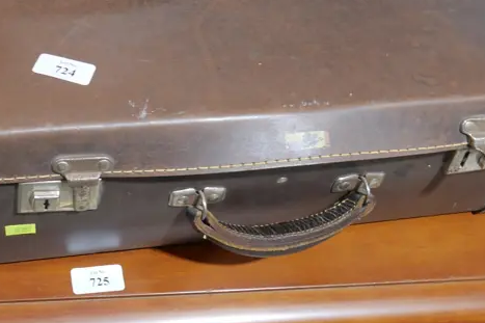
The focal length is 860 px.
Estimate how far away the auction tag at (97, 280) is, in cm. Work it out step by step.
Edge pixels: (70, 282), (124, 278)
Real size ≈ 4.0 cm
Size in the image = √((124 - 70)² + (282 - 278)²) = 54 px
Distance from the camera = focal length × real size / size in the image = 860 × 4.0 / 54 = 63.7 cm
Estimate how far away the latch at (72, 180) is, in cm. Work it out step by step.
Edge pixels: (17, 186), (102, 182)
Real size ≈ 5.7 cm
Size in the image = √((102 - 17)² + (186 - 182)²) = 85 px
Distance from the camera = focal length × real size / size in the image = 860 × 5.7 / 85 = 57.7 cm
